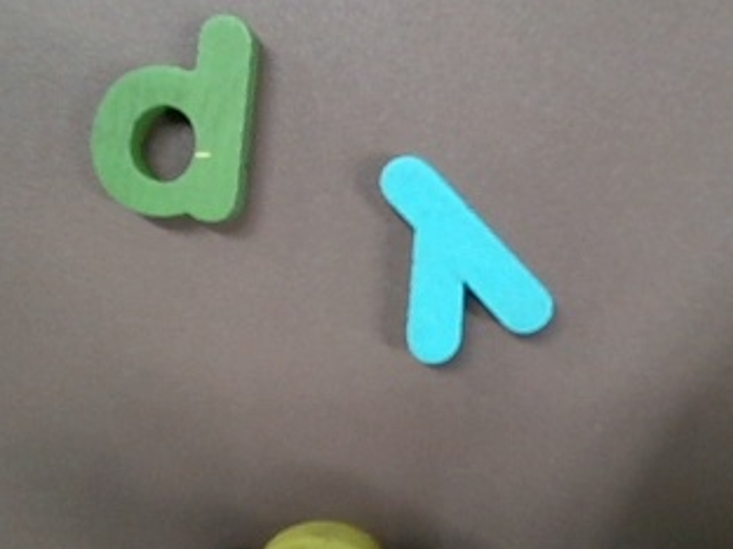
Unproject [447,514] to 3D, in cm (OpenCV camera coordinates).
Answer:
(1.4, 4.1, 15.3)

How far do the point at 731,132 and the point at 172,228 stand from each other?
3.64 inches

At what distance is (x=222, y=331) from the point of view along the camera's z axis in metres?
0.15

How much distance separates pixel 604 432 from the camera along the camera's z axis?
149mm

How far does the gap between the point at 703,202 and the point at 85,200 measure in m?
0.10

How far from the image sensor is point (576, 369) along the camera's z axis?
0.15 meters

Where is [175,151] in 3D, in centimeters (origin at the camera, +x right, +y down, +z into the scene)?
(-3.1, -2.0, 15.1)

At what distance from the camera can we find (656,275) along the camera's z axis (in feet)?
0.48

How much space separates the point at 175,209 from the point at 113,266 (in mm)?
17

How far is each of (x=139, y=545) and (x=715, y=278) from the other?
107mm

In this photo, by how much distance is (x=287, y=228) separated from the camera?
0.496ft

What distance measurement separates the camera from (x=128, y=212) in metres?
0.15

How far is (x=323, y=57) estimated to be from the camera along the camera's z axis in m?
0.15

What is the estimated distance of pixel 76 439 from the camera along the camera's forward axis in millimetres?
157

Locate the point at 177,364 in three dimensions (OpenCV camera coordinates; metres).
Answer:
(-0.032, 0.015, 0.155)

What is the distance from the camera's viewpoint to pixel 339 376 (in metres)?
0.15

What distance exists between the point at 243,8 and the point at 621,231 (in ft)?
0.23

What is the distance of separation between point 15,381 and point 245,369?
0.131ft
